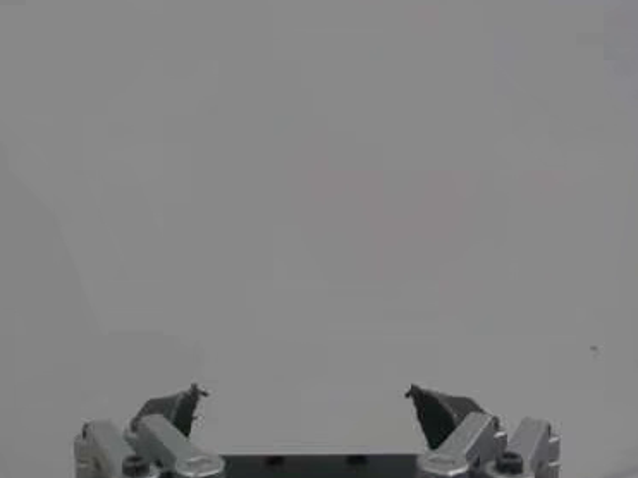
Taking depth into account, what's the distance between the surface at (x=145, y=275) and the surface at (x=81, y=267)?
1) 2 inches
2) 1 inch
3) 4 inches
1
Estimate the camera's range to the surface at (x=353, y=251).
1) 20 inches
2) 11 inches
1
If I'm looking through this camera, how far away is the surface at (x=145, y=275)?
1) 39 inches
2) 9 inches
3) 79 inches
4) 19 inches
4
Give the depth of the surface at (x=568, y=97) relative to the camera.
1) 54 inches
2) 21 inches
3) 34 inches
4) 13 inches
2
